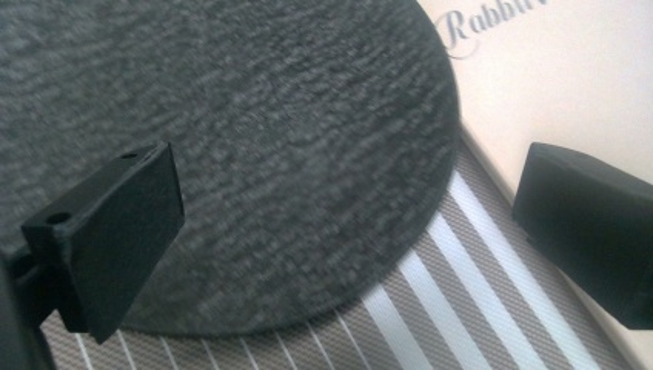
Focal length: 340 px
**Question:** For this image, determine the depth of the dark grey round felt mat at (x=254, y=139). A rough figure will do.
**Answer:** Roughly 15 cm.

